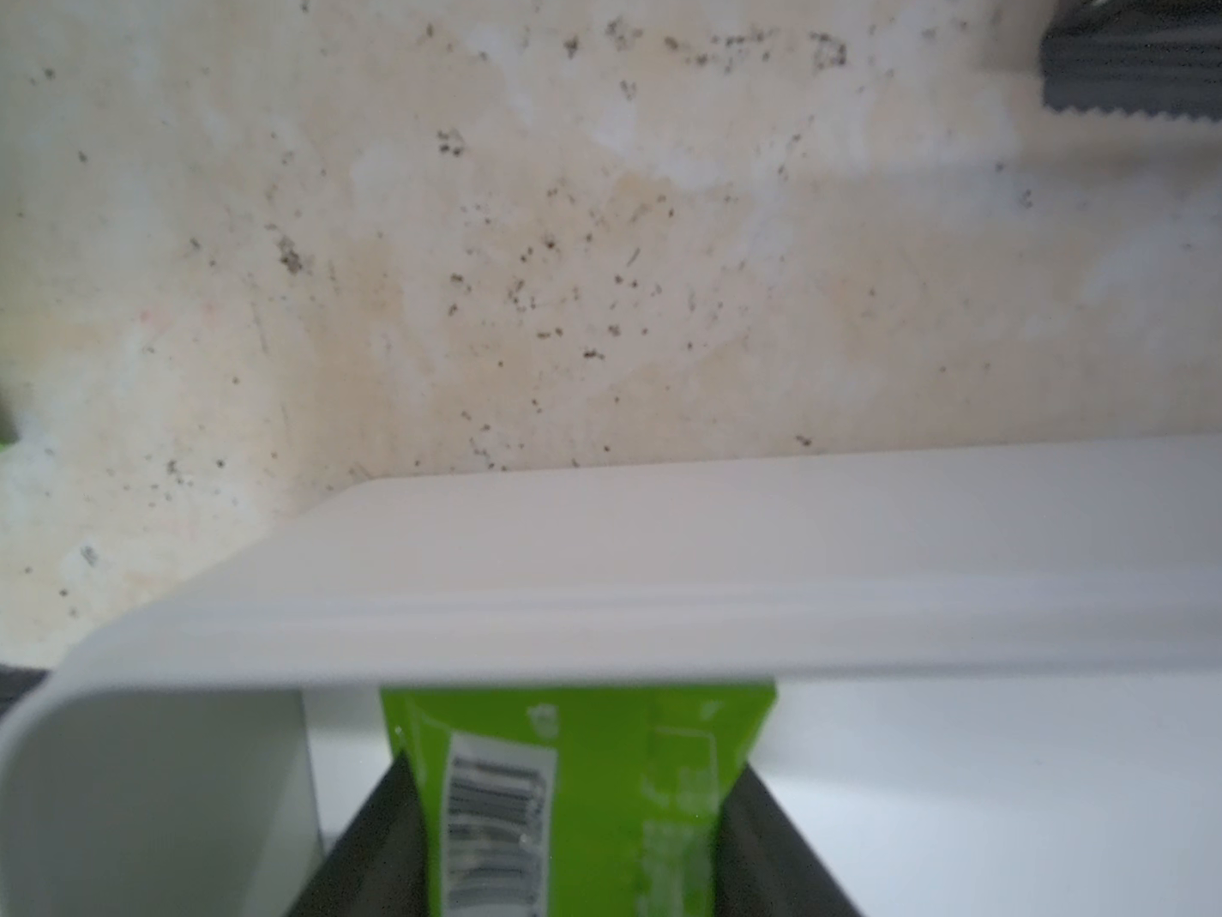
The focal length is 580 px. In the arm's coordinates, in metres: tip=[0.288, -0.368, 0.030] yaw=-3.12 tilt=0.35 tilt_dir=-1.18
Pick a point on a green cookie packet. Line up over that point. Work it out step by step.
Green cookie packet: at (599, 734)
Going straight down, the gripper lands at: (541, 742)
Error right in the image: about 0.010 m
Error up in the image: about 0.018 m
Image right, in the arm's axes = (cos(yaw), sin(yaw)) = (cos(-3.12), sin(-3.12)) = (-1.000, -0.022)
Image up, in the arm's axes = (-sin(yaw), cos(yaw)) = (0.022, -1.000)
Move = error right * image right + error up * image up = 0.010 * (-1.000, -0.022) + 0.018 * (0.022, -1.000) = (-0.010, -0.018) m
Goal = tip + move = (0.288, -0.368) + (-0.010, -0.018) = (0.278, -0.386) m
Distance to move = sqrt((-0.010)^2 + (-0.018)^2) = 0.021 m
Lined up before the move (within 0.02 m)? 0.021 >= 0.02, so no
